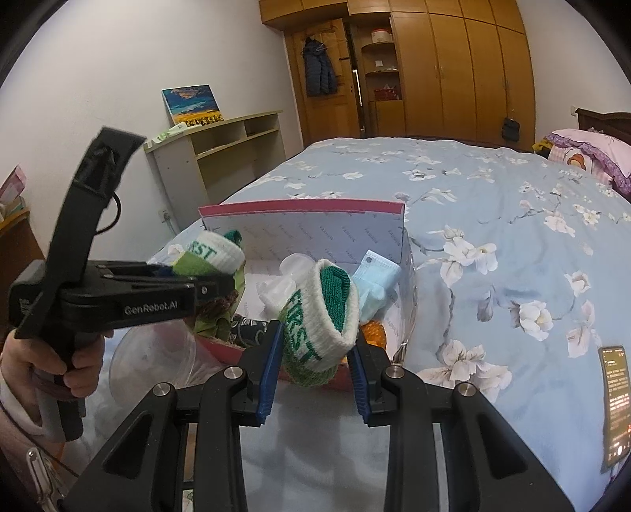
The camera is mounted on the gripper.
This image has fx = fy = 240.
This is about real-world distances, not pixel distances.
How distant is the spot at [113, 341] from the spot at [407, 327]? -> ~37.1 cm
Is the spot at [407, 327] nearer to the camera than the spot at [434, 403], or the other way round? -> the spot at [434, 403]
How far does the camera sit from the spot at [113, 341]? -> ~24.2 cm
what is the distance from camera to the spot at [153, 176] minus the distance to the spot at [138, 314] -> ~110.9 cm
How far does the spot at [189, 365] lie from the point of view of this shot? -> ~13.6 cm
